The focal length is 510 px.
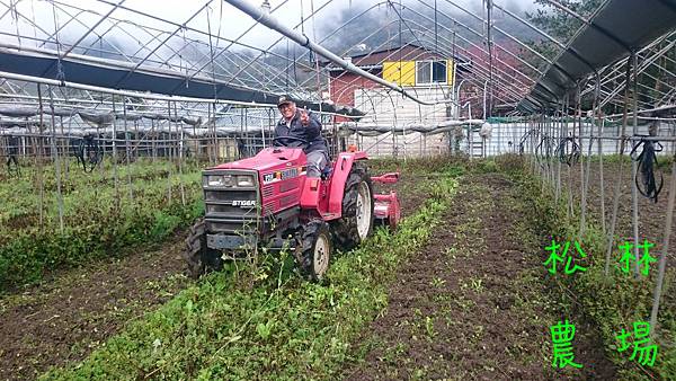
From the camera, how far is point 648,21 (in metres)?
3.81

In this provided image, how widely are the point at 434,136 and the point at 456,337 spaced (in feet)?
73.3

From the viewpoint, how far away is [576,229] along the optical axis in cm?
611

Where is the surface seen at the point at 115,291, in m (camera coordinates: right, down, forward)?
(-2.38, 1.08, 5.45)

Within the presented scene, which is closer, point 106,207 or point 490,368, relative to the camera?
point 490,368

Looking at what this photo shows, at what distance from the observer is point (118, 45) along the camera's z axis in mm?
11938

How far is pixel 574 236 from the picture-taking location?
5730mm

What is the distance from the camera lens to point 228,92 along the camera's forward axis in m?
14.4

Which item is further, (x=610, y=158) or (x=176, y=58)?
(x=610, y=158)

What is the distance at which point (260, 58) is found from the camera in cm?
1347

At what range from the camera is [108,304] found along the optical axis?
5.03 metres

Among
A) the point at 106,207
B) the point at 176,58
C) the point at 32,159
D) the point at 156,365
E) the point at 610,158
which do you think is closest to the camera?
the point at 156,365

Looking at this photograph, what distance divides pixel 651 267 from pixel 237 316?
409 cm

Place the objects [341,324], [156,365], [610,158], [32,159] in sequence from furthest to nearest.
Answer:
[610,158] → [32,159] → [341,324] → [156,365]

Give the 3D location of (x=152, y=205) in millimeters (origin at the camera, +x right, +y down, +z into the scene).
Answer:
(-3122, 256, 8570)

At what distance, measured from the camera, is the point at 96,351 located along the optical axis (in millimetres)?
3908

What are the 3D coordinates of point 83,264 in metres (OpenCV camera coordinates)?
(-3.25, 0.94, 6.51)

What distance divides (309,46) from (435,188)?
588cm

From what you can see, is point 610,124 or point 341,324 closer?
point 341,324

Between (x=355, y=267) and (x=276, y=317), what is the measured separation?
1.60 metres

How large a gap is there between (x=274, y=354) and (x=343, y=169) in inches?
124

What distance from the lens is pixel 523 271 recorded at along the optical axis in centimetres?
568

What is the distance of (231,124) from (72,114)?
10405 mm
